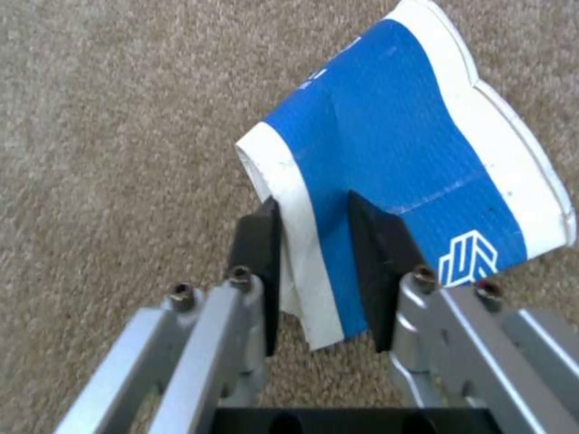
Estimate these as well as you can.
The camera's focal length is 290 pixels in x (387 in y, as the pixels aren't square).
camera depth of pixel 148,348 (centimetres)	6.5
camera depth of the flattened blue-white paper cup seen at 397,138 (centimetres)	15.2
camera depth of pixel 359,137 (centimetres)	15.4
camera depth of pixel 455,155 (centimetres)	14.7
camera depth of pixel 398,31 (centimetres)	15.8
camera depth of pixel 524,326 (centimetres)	7.0
